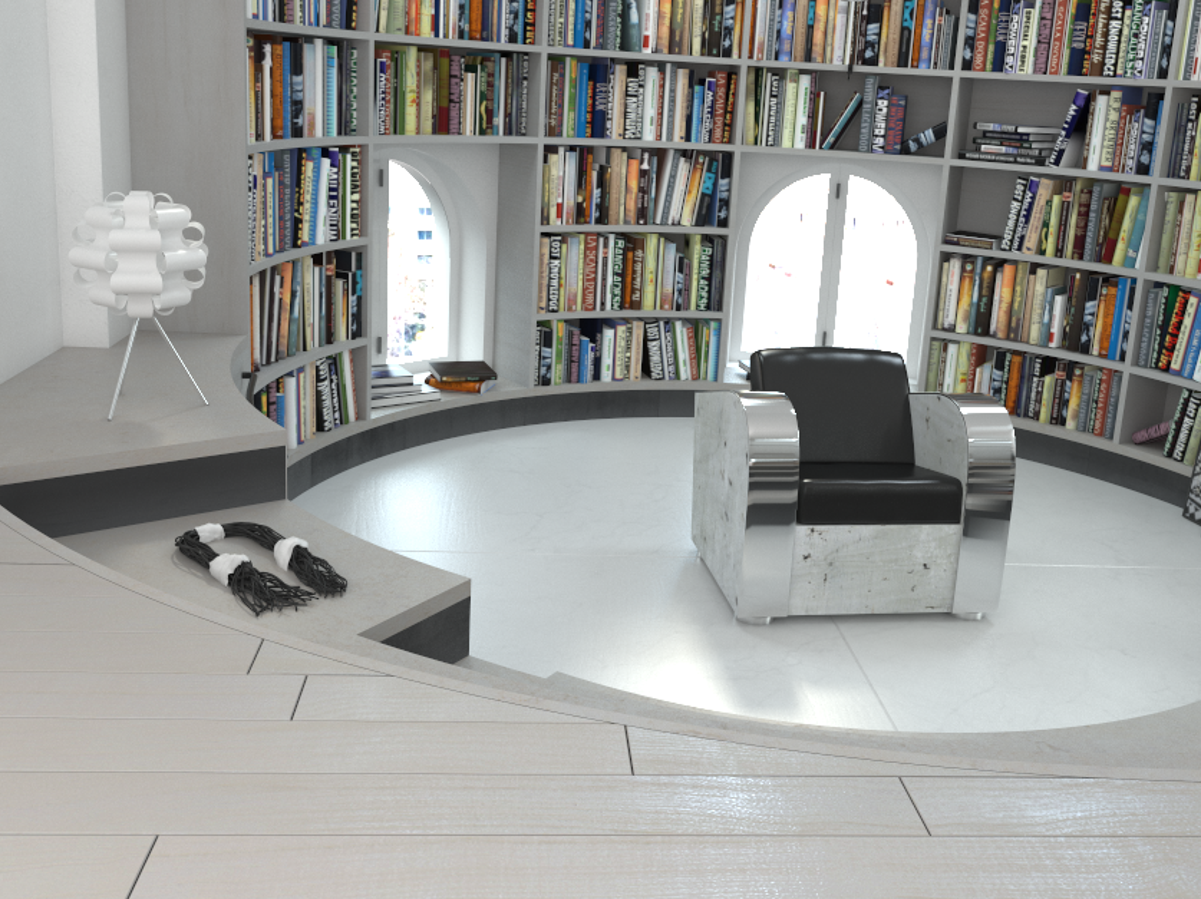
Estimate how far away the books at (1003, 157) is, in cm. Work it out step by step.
Opposite edges: (958, 155), (1046, 160)
Actual size ~ 39.2 cm
Size in pixels = sqrt((1046 - 958)**2 + (160 - 155)**2) = 88 px
Focal length ~ 1270 px
Distance from the camera = focal length * actual size / size in pixels = 1270 * 39.2 / 88 = 565.7 cm
